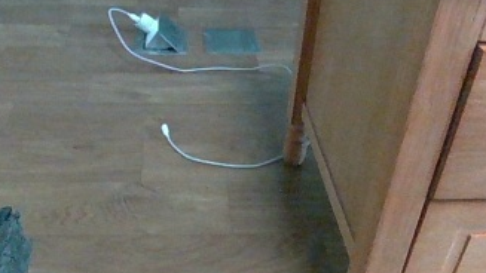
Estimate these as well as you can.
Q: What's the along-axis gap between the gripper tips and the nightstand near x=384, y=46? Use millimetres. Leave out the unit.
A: 389
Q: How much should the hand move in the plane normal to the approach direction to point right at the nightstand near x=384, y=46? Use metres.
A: 0.143 to the right / 0.137 down
